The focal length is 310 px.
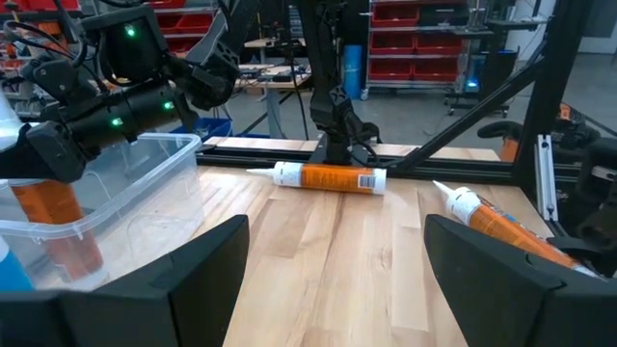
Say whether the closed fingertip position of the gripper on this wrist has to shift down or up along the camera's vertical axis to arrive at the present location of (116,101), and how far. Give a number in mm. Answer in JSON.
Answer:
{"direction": "up", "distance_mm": 101}

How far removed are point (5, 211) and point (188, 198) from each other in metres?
0.211

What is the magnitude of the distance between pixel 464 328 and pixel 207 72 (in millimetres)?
383

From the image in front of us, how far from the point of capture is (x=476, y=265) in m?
0.079

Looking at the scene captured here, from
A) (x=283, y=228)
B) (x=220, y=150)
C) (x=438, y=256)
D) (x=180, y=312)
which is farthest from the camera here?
(x=220, y=150)

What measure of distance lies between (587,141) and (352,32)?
3.190 metres

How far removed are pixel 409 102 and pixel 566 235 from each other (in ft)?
12.988

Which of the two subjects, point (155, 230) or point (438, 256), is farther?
point (155, 230)

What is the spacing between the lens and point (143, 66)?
34.1 cm

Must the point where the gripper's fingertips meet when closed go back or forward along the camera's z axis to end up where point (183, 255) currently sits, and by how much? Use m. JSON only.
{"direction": "back", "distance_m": 0.037}

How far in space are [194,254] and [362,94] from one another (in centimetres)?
454.8

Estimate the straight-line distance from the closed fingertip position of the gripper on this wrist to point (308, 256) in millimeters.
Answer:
362

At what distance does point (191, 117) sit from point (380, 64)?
4439mm

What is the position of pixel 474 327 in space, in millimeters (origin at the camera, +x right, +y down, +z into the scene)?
(43, 39, 81)

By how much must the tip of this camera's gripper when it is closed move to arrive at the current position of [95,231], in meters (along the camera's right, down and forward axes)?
(-0.232, 0.038, 0.209)

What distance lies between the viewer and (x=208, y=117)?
10.596 feet

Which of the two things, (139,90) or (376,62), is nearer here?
(139,90)

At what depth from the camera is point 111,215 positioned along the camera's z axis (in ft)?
1.101

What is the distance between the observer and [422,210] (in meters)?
0.548

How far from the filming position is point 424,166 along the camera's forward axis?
660 millimetres

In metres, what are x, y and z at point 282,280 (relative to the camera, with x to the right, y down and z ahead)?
(-0.038, 0.140, 0.418)

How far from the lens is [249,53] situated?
4156 millimetres

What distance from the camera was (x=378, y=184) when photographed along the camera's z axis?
0.577 m

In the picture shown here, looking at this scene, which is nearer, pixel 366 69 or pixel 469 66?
pixel 469 66

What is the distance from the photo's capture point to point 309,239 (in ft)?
1.610

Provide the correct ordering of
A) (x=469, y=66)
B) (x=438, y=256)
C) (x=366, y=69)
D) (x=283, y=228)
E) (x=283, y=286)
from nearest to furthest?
(x=438, y=256) < (x=283, y=286) < (x=283, y=228) < (x=469, y=66) < (x=366, y=69)

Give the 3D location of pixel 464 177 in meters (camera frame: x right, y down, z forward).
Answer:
(0.307, 0.003, 0.622)
